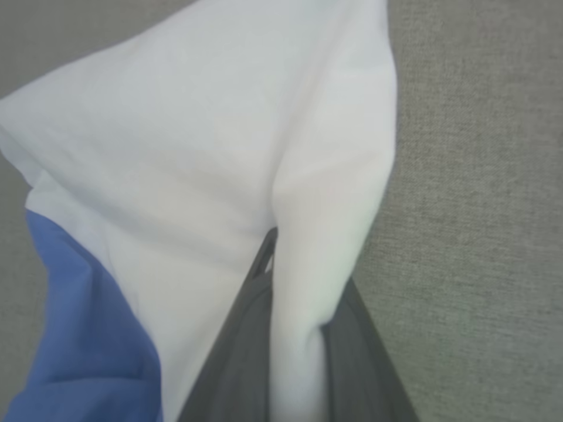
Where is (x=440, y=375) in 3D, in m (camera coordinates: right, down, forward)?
(0.064, 0.066, 0.113)

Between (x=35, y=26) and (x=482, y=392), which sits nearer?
(x=482, y=392)

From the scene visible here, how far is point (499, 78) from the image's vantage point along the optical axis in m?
0.121

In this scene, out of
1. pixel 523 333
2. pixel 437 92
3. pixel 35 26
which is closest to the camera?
pixel 523 333

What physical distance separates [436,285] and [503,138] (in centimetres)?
6.7

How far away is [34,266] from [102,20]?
170 millimetres

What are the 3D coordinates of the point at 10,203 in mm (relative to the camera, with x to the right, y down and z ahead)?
(-183, -5, 196)

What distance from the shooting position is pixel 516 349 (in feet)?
0.347

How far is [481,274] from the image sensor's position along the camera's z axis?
0.112 metres

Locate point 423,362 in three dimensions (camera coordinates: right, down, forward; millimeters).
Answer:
(58, 62, 115)

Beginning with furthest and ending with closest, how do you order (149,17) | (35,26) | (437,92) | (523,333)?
1. (35,26)
2. (149,17)
3. (437,92)
4. (523,333)

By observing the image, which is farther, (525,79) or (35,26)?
(35,26)

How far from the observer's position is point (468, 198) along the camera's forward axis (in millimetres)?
117

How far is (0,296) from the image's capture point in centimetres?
19.4

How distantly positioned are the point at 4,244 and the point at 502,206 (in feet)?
0.944

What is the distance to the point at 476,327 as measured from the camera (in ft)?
0.363

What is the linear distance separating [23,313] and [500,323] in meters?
0.264

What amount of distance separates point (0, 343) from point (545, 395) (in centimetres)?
30.5

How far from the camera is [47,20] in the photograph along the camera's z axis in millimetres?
218

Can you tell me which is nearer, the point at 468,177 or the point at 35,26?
the point at 468,177

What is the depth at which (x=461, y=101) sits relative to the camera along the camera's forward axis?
4.88 inches

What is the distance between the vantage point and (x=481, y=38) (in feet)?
0.415
